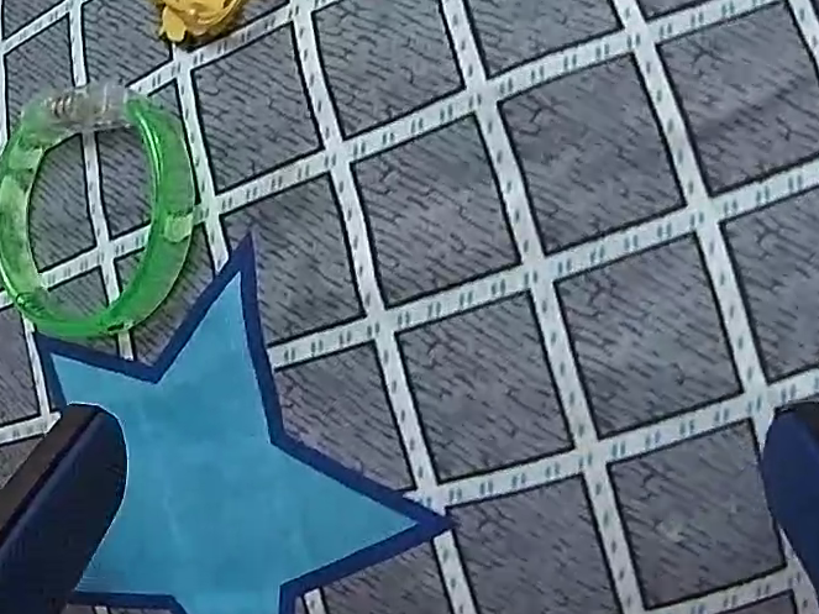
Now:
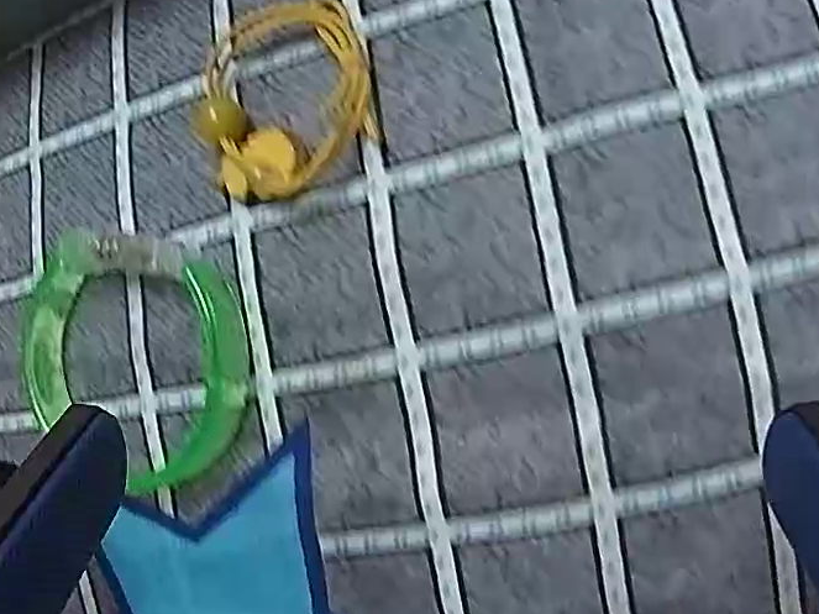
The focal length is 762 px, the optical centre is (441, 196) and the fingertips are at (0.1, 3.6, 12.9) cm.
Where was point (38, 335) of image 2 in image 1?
[4, 211]
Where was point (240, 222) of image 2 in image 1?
[181, 66]
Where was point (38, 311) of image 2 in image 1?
[3, 186]
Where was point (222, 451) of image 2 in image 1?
[174, 282]
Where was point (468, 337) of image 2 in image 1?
[391, 126]
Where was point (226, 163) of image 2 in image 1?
[166, 14]
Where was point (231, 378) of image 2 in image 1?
[179, 211]
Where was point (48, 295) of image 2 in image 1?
[12, 170]
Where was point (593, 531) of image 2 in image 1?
[530, 299]
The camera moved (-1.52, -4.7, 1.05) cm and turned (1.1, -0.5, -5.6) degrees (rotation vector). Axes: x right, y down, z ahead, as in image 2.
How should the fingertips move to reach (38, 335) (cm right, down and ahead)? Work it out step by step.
In image 1: (4, 211)
Lens distortion: too large to triangulate
Depth by eye ≈ 20.1 cm
Right of the camera ≈ -12.0 cm
Down from the camera ≈ 4.1 cm
From the fingertips = (right, down, depth) − fingertips = (-12.0, 4.1, 20.1) − (0.1, 3.6, 12.9) = (-12.1, 0.5, 7.2) cm
Would closing now pinch that exact spot? no
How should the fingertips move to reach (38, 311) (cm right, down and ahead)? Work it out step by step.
In image 1: (3, 186)
Lens distortion: too large to triangulate
Depth by eye ≈ 19.9 cm
Right of the camera ≈ -11.8 cm
Down from the camera ≈ 3.4 cm
From the fingertips = (right, down, depth) − fingertips = (-11.8, 3.4, 19.9) − (0.1, 3.6, 12.9) = (-11.9, -0.2, 7.0) cm
Would closing now pinch that exact spot? no
